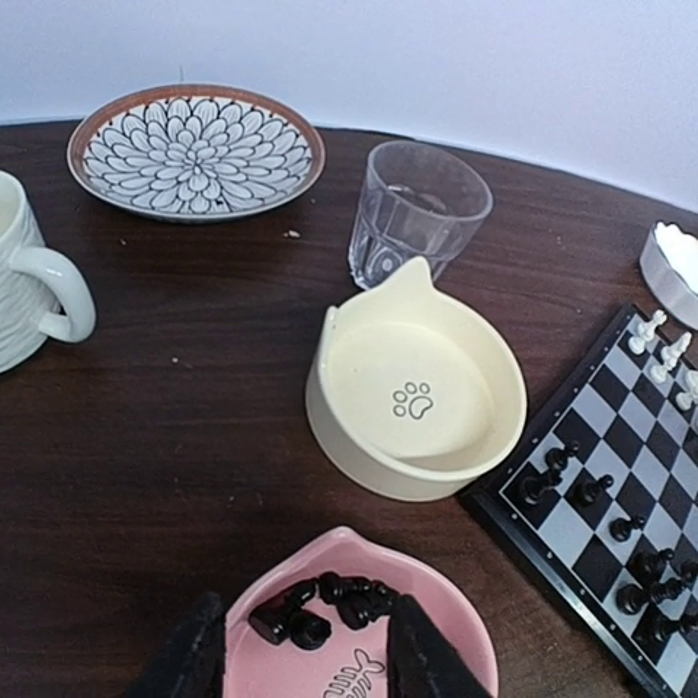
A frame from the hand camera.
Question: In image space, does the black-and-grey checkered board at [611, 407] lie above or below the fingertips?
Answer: above

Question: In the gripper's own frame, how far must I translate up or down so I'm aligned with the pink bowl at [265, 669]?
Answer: 118 mm down

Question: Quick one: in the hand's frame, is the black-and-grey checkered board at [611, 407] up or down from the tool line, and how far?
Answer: 69 mm down

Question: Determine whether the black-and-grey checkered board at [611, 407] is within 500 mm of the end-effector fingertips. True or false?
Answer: true

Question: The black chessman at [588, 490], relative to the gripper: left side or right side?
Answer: right

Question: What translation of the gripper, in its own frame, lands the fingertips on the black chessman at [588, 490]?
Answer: 171 mm right / 90 mm down / 141 mm forward

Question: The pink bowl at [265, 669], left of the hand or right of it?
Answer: left

